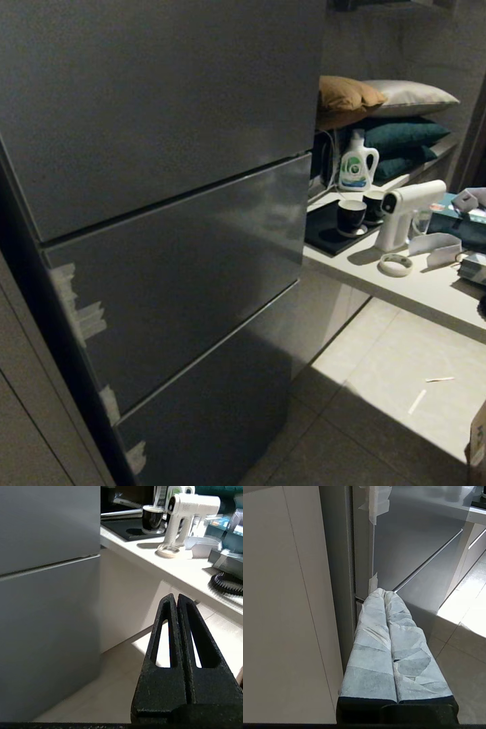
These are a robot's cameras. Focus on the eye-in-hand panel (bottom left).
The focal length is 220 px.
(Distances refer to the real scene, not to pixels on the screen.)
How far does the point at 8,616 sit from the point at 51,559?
0.699ft

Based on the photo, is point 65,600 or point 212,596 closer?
point 212,596

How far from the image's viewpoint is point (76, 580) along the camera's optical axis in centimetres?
79.0

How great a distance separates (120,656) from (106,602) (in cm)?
40.3

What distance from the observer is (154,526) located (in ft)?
2.740

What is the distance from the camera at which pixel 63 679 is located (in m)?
1.014

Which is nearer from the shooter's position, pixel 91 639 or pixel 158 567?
pixel 158 567

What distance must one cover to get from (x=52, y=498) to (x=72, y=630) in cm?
47.6

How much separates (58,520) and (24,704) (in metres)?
0.733

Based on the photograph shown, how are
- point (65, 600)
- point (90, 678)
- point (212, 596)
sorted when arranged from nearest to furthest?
1. point (212, 596)
2. point (65, 600)
3. point (90, 678)

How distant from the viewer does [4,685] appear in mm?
832

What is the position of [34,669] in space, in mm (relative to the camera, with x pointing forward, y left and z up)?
(880, 324, -237)

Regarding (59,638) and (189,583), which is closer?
(189,583)

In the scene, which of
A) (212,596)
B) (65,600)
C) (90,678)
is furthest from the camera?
(90,678)

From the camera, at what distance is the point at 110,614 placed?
1.113 metres

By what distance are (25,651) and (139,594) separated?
0.596 m

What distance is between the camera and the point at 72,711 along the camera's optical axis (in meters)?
1.058

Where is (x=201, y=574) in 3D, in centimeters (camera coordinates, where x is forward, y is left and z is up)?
(62.0, -24.1, 9.8)

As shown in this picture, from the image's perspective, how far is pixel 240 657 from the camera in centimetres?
130.5

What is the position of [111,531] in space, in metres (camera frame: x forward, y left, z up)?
(0.853, 0.035, 0.294)

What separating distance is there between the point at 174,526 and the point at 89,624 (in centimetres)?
51.9

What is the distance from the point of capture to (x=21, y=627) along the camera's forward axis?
754 millimetres

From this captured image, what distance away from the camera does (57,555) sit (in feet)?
2.322
